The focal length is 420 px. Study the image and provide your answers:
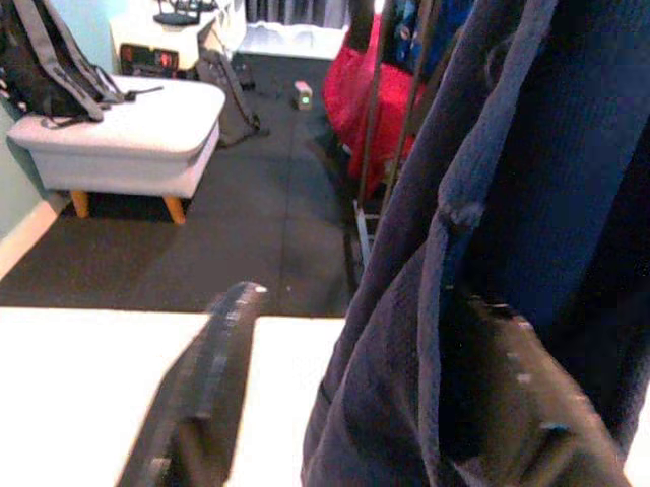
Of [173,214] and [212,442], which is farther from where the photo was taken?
[173,214]

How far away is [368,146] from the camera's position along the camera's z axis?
1.115 meters

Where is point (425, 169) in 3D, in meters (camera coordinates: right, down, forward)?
(0.022, -0.017, 0.095)

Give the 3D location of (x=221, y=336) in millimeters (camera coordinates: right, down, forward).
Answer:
(-20, 17, 77)

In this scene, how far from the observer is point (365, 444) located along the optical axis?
11.0 cm

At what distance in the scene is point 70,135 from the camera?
1.046 metres

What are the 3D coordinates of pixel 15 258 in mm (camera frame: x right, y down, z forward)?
(-823, 36, 1088)

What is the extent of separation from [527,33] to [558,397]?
5.7cm

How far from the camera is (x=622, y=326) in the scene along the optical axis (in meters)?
0.091

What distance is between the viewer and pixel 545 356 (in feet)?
0.229

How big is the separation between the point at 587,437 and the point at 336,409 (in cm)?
7.2

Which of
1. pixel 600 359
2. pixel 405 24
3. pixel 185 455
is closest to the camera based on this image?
pixel 185 455

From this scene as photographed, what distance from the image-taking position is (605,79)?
0.073 metres

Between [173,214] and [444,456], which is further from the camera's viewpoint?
[173,214]

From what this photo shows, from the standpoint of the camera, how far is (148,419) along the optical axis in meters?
0.065

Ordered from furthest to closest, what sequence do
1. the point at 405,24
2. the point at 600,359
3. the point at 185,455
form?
1. the point at 405,24
2. the point at 600,359
3. the point at 185,455

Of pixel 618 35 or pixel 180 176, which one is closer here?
pixel 618 35

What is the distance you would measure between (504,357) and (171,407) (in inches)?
2.18

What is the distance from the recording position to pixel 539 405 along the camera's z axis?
0.206 ft

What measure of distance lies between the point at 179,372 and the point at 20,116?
131.8 centimetres

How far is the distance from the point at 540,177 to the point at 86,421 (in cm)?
99.1

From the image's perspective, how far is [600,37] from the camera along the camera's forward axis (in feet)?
0.238
